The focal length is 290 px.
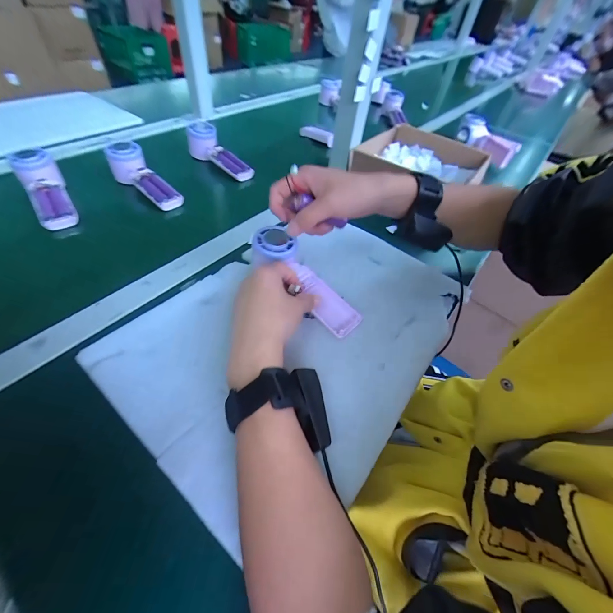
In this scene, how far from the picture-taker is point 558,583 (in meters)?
0.160

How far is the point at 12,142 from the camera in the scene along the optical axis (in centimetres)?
52.4

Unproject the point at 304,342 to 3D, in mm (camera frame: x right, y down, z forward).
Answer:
(-2, 40, 328)

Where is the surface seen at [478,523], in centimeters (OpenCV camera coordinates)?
(15.2, 19.2, 26.0)

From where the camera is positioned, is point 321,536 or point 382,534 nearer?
point 321,536

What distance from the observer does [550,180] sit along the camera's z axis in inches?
11.90

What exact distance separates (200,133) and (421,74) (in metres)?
1.686

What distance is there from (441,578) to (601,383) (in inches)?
11.36

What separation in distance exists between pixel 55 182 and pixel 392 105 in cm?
88.7

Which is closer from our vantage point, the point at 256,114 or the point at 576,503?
the point at 576,503

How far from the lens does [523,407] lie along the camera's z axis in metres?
0.221

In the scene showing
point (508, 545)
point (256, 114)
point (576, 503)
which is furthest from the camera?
point (256, 114)

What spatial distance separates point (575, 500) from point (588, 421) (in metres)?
0.049

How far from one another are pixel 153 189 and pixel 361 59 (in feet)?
1.299

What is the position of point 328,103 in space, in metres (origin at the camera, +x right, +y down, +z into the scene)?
(0.069, -0.639, 0.910)

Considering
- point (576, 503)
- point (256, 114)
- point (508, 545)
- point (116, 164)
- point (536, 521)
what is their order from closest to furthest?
1. point (576, 503)
2. point (536, 521)
3. point (508, 545)
4. point (116, 164)
5. point (256, 114)

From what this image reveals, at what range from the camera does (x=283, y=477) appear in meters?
0.204

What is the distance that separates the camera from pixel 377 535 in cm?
37.2

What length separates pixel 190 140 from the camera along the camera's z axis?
0.572 m

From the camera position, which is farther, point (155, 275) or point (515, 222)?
point (155, 275)

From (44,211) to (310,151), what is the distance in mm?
556

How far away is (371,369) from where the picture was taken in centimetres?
31.4

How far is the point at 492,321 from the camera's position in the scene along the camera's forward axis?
0.907 metres
